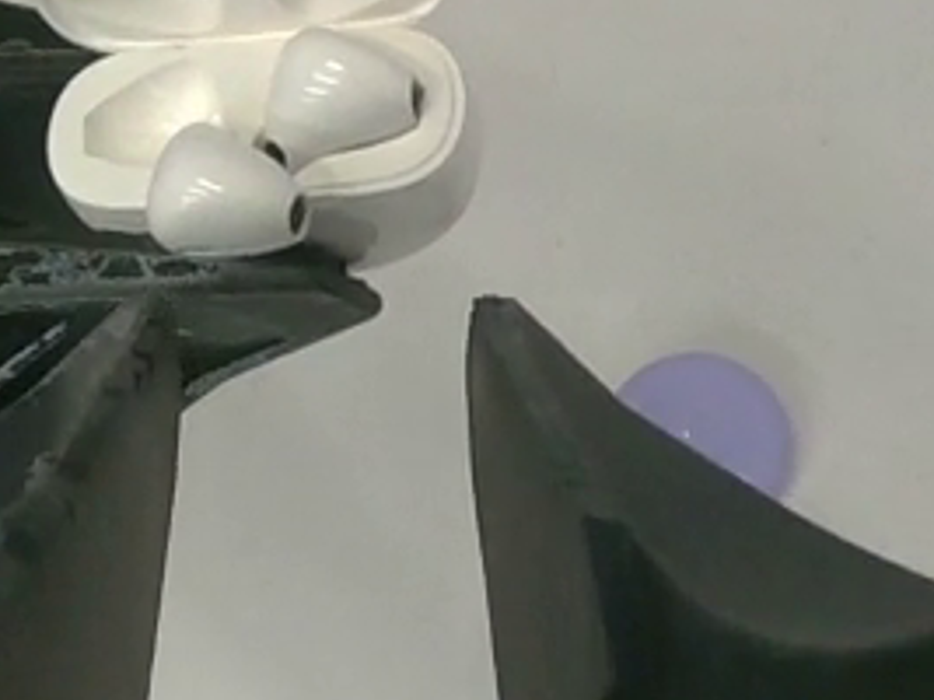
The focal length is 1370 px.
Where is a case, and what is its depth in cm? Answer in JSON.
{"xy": [386, 194], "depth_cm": 14.7}
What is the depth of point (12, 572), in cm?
7.8
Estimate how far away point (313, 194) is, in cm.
14.7
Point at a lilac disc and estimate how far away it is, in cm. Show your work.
Location: (718, 421)
Opposite edges: (651, 364), (796, 456)
Size in pixels = √((796 - 651)² + (456 - 364)²) = 172 px
Physical size ≈ 4.3 cm
Distance = focal length · physical size / size in pixels = 1370 · 4.3 / 172 = 34.2 cm
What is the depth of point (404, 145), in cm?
14.8
